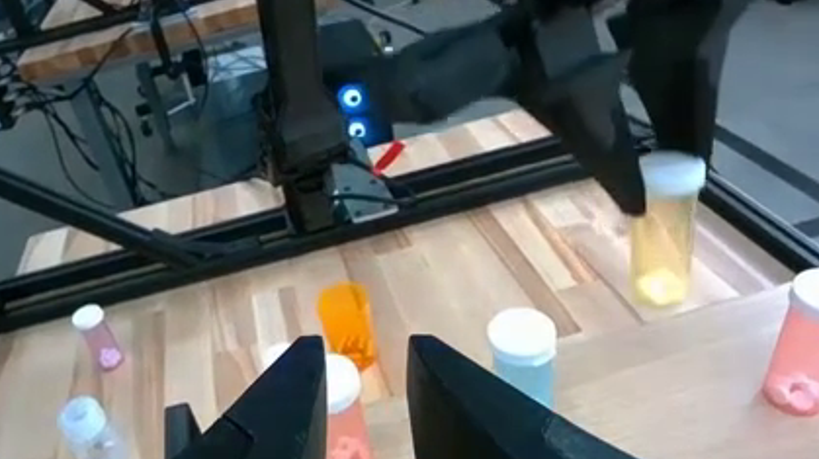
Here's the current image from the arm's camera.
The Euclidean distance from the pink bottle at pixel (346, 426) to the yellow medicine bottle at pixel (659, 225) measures 14.8 centimeters.
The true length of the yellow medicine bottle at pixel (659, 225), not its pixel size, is 6.6 centimeters.
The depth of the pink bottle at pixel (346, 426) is 25.8 centimeters.
